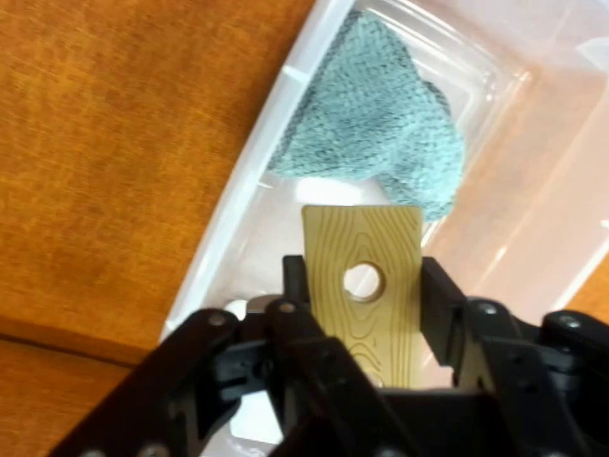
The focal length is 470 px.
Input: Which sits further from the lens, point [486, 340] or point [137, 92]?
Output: Point [137, 92]
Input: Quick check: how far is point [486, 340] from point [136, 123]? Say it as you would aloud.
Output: Thirty-two centimetres
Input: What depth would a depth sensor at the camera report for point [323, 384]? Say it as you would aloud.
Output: Nine centimetres
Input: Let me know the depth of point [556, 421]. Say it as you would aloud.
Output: Eight centimetres
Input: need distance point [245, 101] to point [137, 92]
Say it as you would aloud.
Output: Eight centimetres
